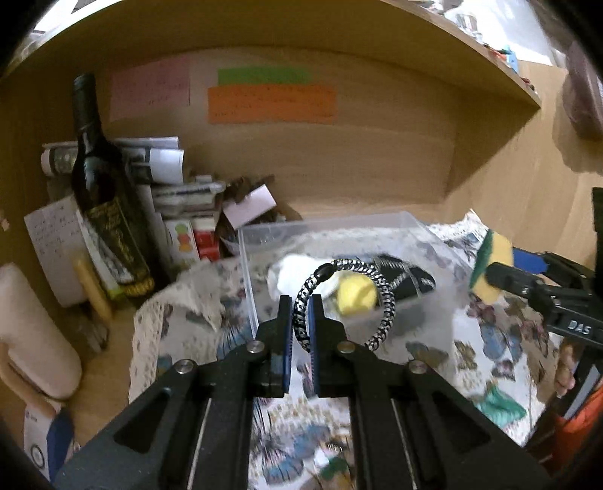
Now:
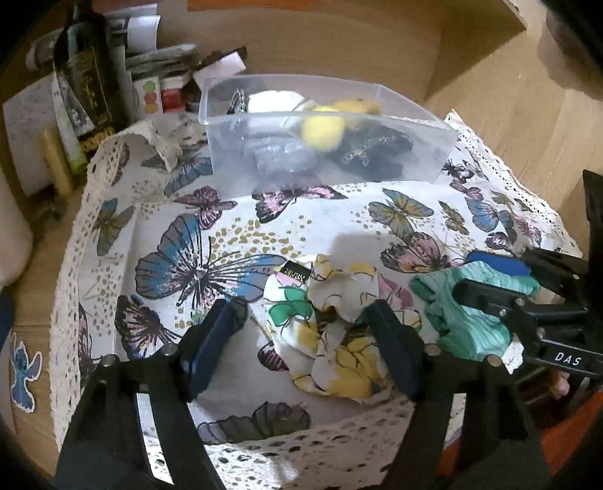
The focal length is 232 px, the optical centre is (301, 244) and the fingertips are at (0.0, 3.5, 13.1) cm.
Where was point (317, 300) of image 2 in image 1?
[350, 459]
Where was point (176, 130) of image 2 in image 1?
[217, 288]
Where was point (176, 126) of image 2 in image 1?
[216, 283]
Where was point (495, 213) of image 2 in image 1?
[504, 338]
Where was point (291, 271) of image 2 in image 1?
[332, 445]
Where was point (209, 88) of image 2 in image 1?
[243, 234]
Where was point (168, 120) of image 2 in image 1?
[207, 275]
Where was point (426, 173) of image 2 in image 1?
[446, 309]
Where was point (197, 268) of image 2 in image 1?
[262, 438]
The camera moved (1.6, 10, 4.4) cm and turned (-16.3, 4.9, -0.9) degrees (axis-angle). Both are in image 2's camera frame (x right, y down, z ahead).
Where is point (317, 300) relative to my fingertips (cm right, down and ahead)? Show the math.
In image 1: (350, 459)
Lens distortion: too large to triangulate
Estimated depth ≈ 11.3 cm
Right of the camera = (x − centre x) × depth / focal length = (317 − 301) × 11.3 / 232 = 0.8 cm
Down from the camera = (y − centre y) × depth / focal length = (300 − 244) × 11.3 / 232 = 2.7 cm
Offset = (right, down, depth) − fingertips = (0.8, 2.7, 11.3) − (0.0, 3.5, 13.1) = (0.8, -0.8, -1.8) cm
Would the fingertips close on that exact spot? maybe
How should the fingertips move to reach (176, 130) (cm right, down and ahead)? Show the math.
In image 1: (217, 288)
Lens distortion: too large to triangulate
Estimated depth ≈ 20.3 cm
Right of the camera ≈ -13.5 cm
Down from the camera ≈ -12.4 cm
Offset = (right, down, depth) − fingertips = (-13.5, -12.4, 20.3) − (0.0, 3.5, 13.1) = (-13.5, -15.9, 7.2) cm
Would the fingertips close on that exact spot? no
